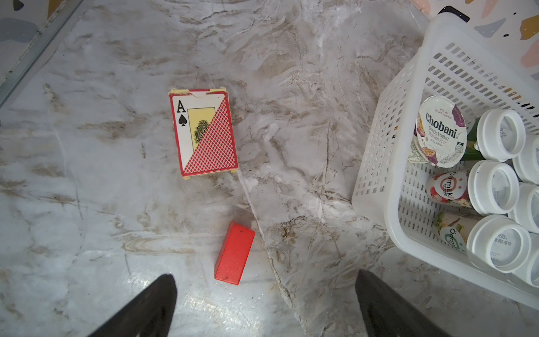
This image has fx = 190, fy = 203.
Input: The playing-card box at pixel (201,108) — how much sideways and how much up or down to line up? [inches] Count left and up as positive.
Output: (+3.0, +2.1)
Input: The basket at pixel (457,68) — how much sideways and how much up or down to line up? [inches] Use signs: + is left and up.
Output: (-9.4, +3.7)
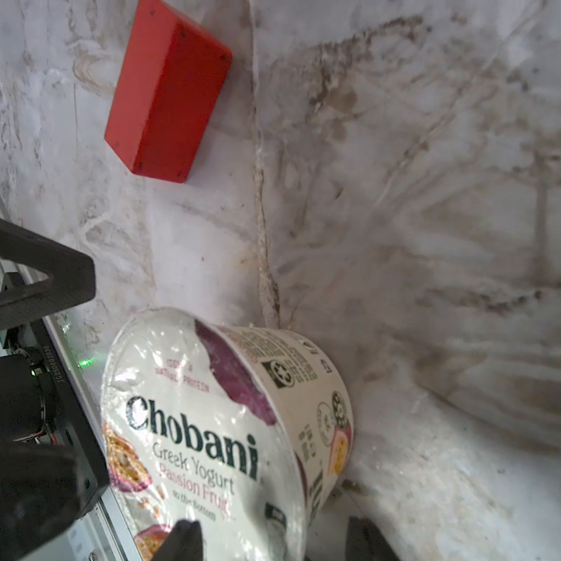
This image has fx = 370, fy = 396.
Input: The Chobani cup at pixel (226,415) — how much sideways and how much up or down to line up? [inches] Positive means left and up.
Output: (+0.6, +0.9)
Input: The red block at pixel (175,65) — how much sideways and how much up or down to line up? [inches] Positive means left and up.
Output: (+1.6, +4.3)
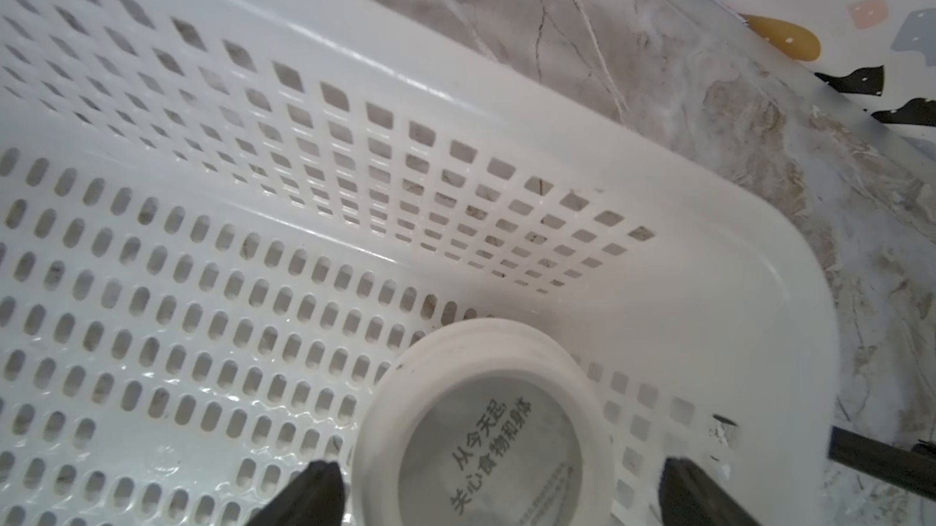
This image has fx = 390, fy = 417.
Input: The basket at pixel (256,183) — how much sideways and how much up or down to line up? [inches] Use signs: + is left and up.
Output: (+3.7, +1.8)
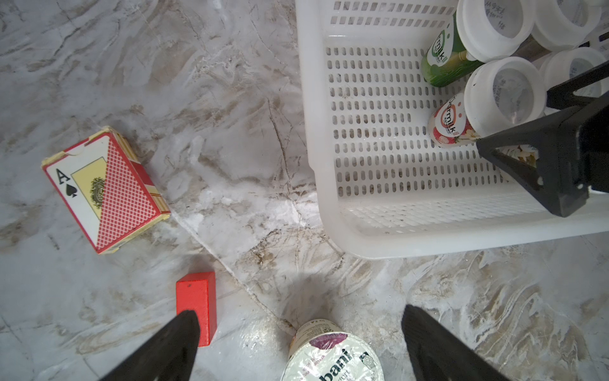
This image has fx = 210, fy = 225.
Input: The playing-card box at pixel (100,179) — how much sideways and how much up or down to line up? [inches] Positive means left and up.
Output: (+7.3, +0.5)
